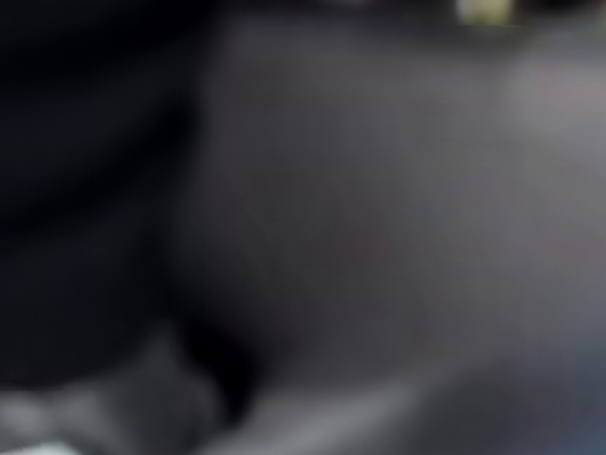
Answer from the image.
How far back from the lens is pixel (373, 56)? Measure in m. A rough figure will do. about 0.10m
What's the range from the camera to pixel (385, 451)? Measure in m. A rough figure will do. about 0.12m
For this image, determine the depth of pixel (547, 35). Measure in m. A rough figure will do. about 0.10m
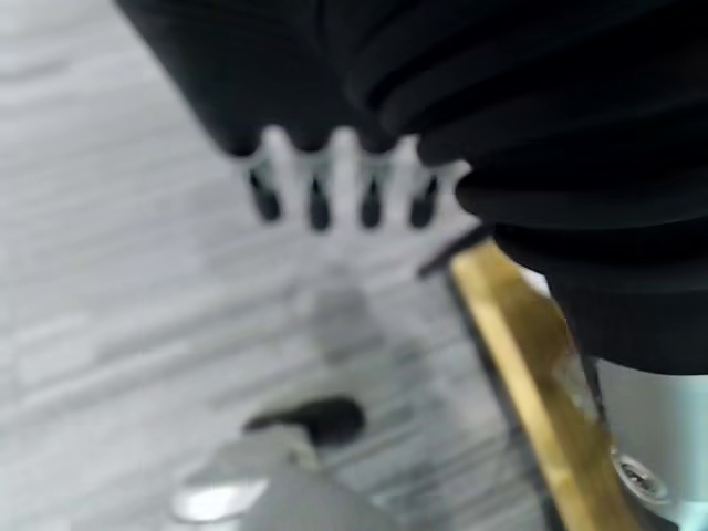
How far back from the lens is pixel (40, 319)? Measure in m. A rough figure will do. about 0.54m
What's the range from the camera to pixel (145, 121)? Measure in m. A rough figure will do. about 0.65m
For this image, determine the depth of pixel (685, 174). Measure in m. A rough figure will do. about 0.08m
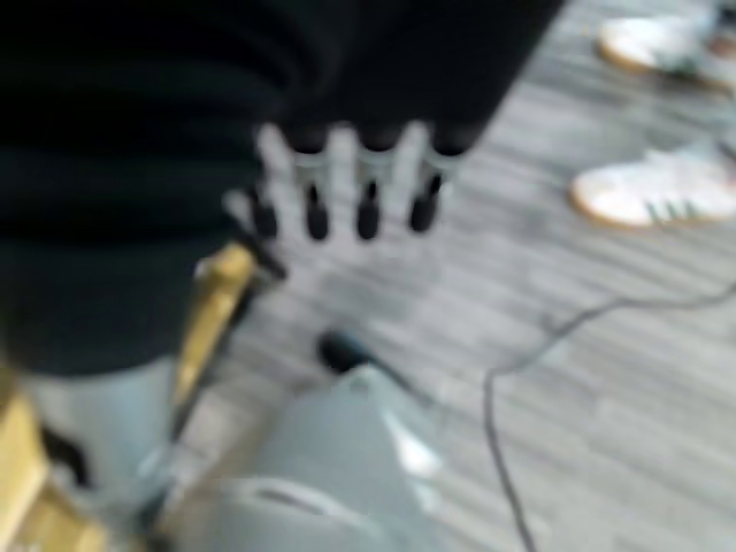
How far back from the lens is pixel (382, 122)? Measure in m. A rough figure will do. about 0.12m
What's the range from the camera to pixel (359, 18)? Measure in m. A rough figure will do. about 0.08m
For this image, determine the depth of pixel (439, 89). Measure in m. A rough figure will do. about 0.11m
